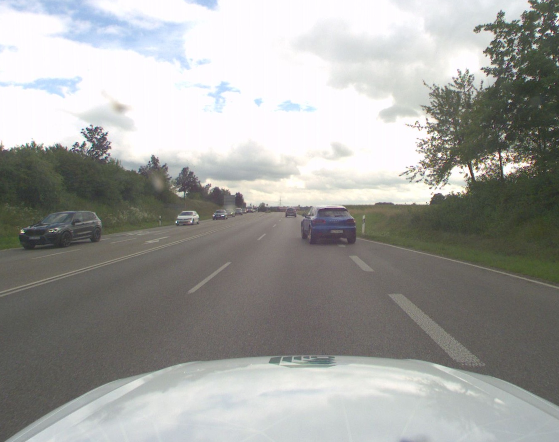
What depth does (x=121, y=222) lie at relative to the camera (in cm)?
3873

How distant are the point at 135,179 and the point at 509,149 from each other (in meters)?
39.8

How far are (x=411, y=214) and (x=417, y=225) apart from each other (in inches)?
50.7

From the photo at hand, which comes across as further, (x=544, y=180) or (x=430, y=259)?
(x=544, y=180)

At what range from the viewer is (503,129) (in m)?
17.2

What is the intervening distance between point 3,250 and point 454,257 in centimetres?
1930

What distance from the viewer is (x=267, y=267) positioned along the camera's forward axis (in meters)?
10.3

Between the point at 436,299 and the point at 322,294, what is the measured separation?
189 cm

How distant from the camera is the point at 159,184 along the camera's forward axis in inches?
2493

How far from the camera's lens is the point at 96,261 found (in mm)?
12931

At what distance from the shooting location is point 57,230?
1896 cm

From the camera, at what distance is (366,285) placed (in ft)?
25.1

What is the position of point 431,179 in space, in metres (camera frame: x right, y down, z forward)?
(9.37, -2.54, 24.19)

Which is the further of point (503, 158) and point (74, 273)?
point (503, 158)

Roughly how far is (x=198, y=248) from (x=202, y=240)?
4279 mm

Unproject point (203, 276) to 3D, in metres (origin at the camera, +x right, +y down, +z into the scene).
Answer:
(-1.68, 1.22, 9.18)

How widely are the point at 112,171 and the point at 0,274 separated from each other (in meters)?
31.4

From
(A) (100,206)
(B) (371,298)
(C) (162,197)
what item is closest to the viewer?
(B) (371,298)

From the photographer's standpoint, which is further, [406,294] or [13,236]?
[13,236]

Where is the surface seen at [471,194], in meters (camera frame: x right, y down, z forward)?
(9.58, -1.33, 19.64)

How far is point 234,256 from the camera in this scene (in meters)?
12.8

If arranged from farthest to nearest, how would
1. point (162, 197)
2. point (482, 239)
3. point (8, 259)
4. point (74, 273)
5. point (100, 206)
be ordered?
point (162, 197) > point (100, 206) > point (482, 239) > point (8, 259) > point (74, 273)

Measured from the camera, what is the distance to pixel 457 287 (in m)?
7.26
